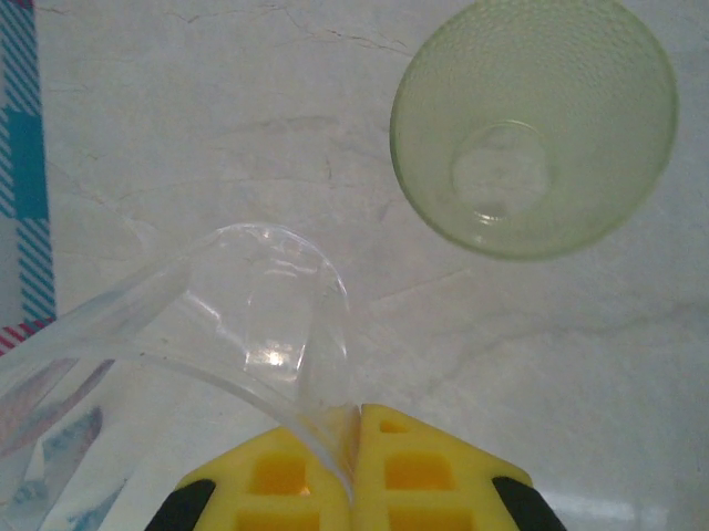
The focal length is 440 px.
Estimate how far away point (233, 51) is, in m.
0.27
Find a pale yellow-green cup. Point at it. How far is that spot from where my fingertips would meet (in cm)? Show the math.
Where the fingertips would meet: pixel (351, 431), depth ≈ 9.3 cm
Pale yellow-green cup: pixel (532, 122), depth ≈ 22.1 cm
Ahead = object depth - fingertip depth = 22.1 - 9.3 = 12.8 cm
Right of the fingertips ≈ 9.3 cm
Down from the fingertips ≈ -10.9 cm
Distance = √(ahead² + right² + down²) = √(12.8² + 9.3² + (-10.9)²) = 19.2 cm
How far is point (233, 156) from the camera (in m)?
0.28
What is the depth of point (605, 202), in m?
0.13
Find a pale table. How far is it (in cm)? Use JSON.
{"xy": [166, 134], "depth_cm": 29.1}
